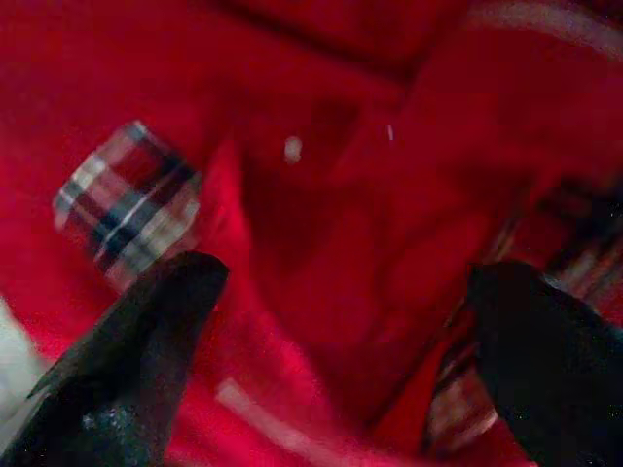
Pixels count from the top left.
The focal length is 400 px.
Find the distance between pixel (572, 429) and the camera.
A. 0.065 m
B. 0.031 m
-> A. 0.065 m
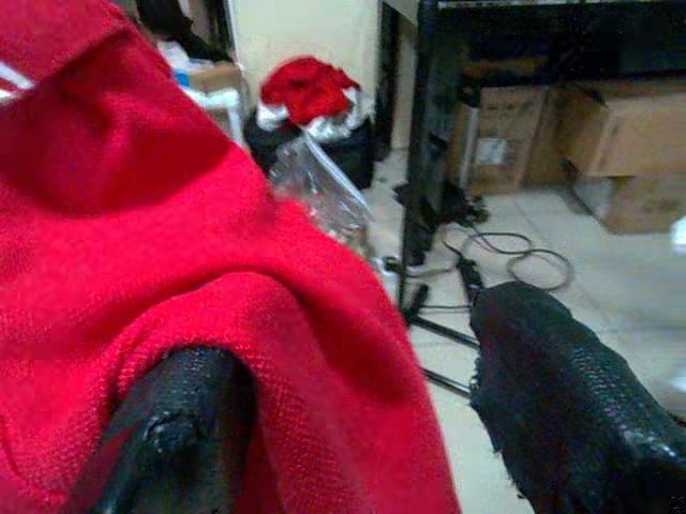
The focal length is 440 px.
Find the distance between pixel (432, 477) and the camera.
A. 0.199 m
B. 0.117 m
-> B. 0.117 m
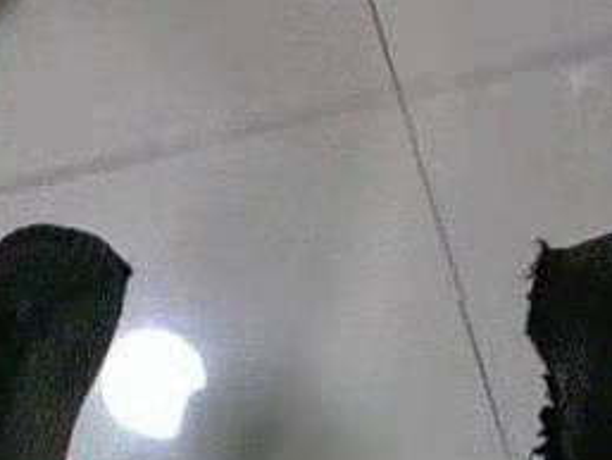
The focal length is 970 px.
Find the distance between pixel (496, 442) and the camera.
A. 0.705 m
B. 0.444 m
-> A. 0.705 m
